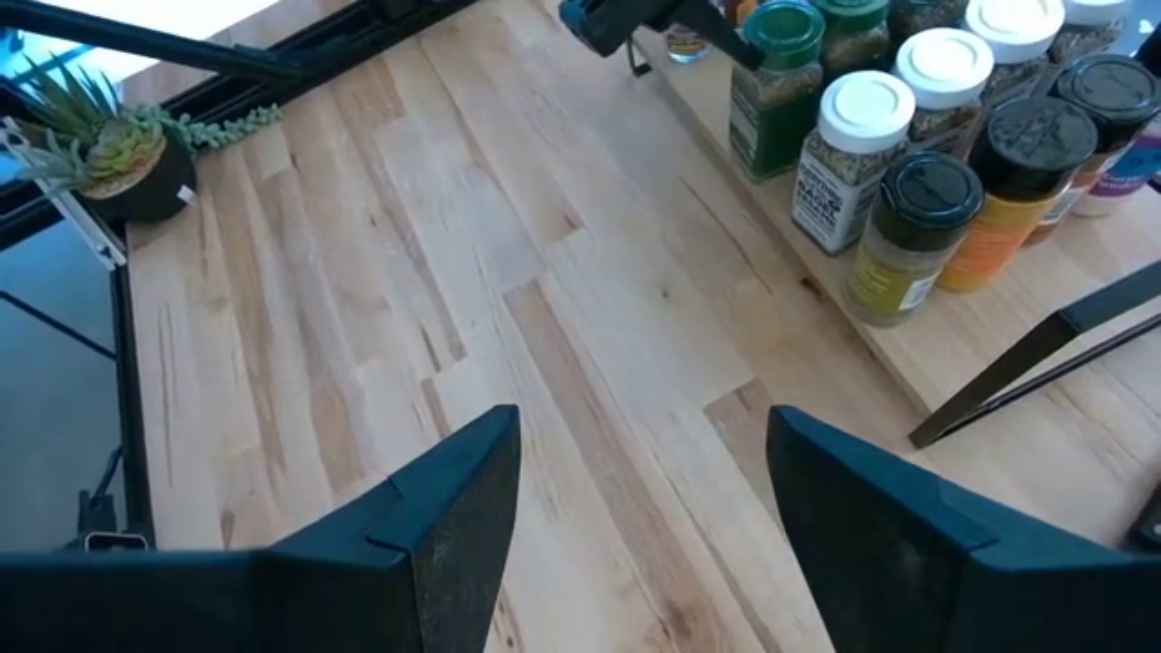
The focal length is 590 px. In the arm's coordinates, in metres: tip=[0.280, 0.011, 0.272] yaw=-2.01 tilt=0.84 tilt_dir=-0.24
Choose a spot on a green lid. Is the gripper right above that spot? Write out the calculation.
Green lid: pixel (791, 33)
Going straight down, the gripper lands at: (707, 563)
Gap right in the image ≈ 0.075 m
Gap up in the image ≈ 0.266 m
Image right, in the arm's axes = (cos(yaw), sin(yaw)) = (cos(-2.01), sin(-2.01)) = (-0.425, -0.905)
Image up, in the arm's axes = (-sin(yaw), cos(yaw)) = (0.905, -0.425)
Move = gap right * image right + gap up * image up = 0.075 * (-0.425, -0.905) + 0.266 * (0.905, -0.425) = (0.209, -0.181) m
New position = tip + move = (0.280, 0.011) + (0.209, -0.181) = (0.489, -0.170) m
Distance to move = sqrt(0.209^2 + (-0.181)^2) = 0.276 m
Lined up (within 0.02 m)? 0.276 >= 0.02, so no
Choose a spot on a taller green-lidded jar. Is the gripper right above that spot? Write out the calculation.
Taller green-lidded jar: pixel (775, 93)
Going straight down, the gripper lands at: (707, 563)
Gap right in the image ≈ 0.065 m
Gap up in the image ≈ 0.248 m
Image right, in the arm's axes = (cos(yaw), sin(yaw)) = (cos(-2.01), sin(-2.01)) = (-0.425, -0.905)
Image up, in the arm's axes = (-sin(yaw), cos(yaw)) = (0.905, -0.425)
Move = gap right * image right + gap up * image up = 0.065 * (-0.425, -0.905) + 0.248 * (0.905, -0.425) = (0.197, -0.164) m
New position = tip + move = (0.280, 0.011) + (0.197, -0.164) = (0.477, -0.153) m
Distance to move = sqrt(0.197^2 + (-0.164)^2) = 0.256 m
Lined up (within 0.02 m)? 0.256 >= 0.02, so no
